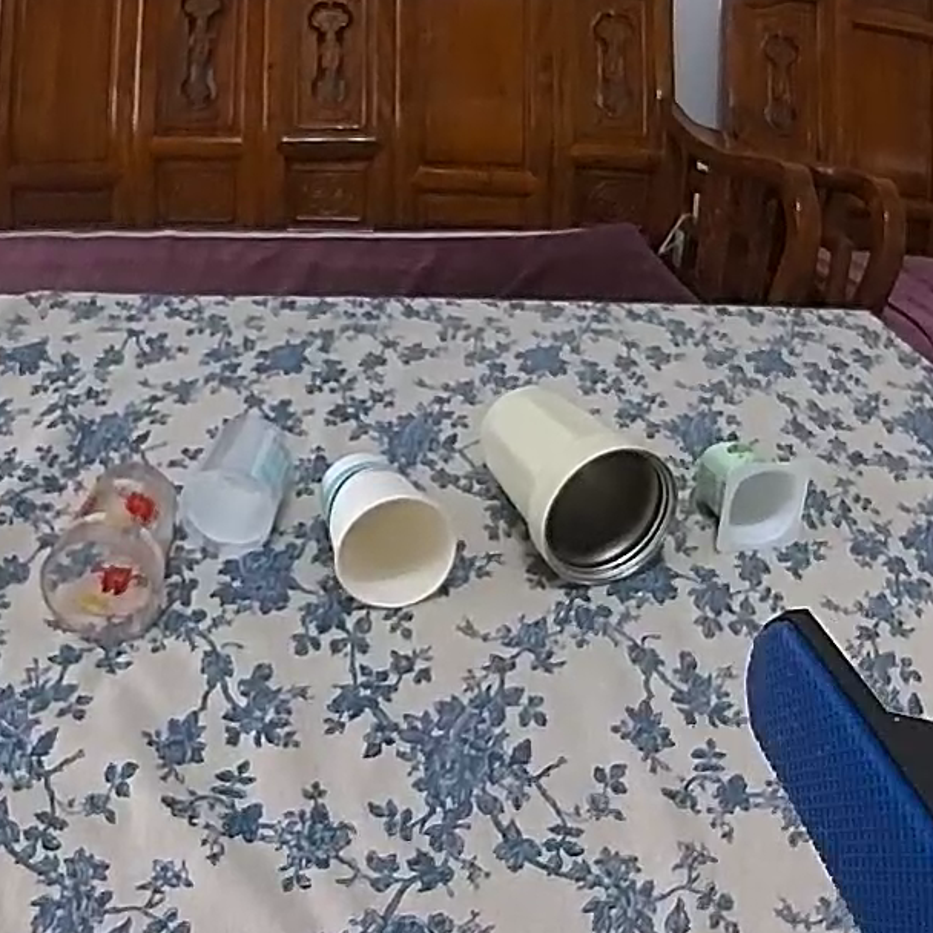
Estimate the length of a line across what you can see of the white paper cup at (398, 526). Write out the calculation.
Physical size ≈ 6.5 cm
Opposite edges: (332, 539), (447, 518)
Apparent size = √((447 − 332)² + (539 − 518)²) = 117 px
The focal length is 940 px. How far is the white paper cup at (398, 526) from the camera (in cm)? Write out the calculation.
Distance = focal length × physical size ÷ apparent size = 940 × 6.5 ÷ 117 = 52.2 cm
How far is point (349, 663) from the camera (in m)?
0.485
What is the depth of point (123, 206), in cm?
156.4
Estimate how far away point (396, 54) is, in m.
1.534
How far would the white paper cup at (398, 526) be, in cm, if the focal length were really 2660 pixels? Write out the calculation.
Distance = focal length × physical size ÷ apparent size = 2660 × 6.5 ÷ 117 = 147.8 cm
